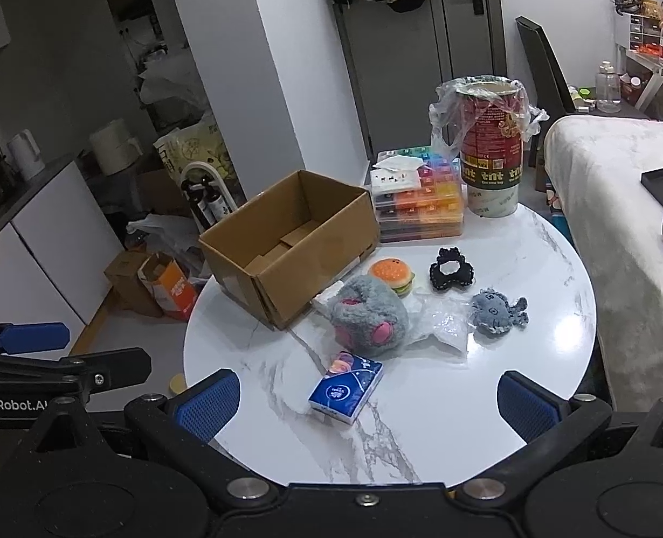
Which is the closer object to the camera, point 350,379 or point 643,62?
point 350,379

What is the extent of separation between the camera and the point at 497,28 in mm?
1540

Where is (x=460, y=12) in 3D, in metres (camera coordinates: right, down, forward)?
(0.574, -1.215, 1.537)

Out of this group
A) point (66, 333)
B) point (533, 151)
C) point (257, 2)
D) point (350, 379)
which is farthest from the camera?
point (533, 151)

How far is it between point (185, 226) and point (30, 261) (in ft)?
2.433

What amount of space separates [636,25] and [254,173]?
5.976 feet

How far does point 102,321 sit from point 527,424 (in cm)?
209.0

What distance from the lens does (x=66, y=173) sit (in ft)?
5.137

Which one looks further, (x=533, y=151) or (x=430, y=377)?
(x=533, y=151)

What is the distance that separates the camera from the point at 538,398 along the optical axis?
0.315 feet

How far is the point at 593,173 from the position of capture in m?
1.027

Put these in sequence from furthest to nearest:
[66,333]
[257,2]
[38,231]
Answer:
[38,231] → [257,2] → [66,333]

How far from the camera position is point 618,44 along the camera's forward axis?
1.346 m

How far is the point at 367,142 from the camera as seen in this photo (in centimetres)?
216.3

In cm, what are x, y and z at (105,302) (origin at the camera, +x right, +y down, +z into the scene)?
(-115.7, 16.6, 181.3)

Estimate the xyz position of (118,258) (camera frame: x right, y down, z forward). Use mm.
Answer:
(-1006, -53, 1703)

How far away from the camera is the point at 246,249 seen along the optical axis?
2.007ft

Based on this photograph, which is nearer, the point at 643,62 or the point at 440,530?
the point at 440,530

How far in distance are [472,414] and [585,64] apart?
197.8 centimetres

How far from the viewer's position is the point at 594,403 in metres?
0.075

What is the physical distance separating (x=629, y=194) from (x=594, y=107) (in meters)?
0.740

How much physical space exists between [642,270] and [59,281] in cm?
212.6

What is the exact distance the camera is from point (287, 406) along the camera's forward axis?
1.401 feet
